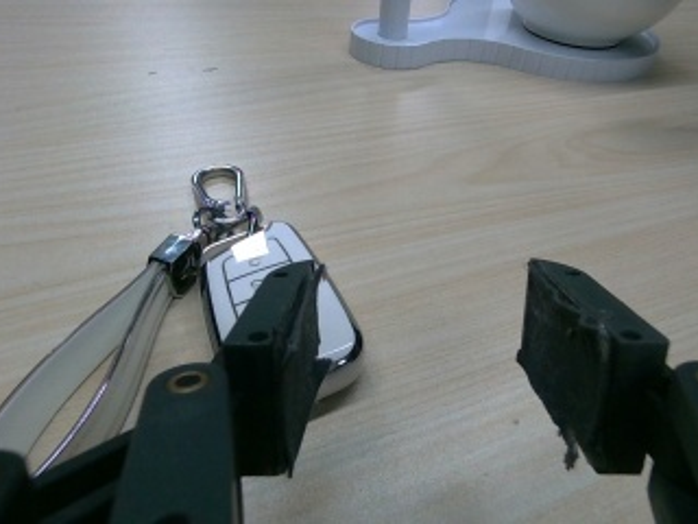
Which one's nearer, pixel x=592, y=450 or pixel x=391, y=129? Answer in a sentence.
Pixel x=592, y=450 is in front.
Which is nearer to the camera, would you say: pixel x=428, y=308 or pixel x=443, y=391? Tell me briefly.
Pixel x=443, y=391, I think.
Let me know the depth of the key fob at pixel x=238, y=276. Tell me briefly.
About 154 millimetres.
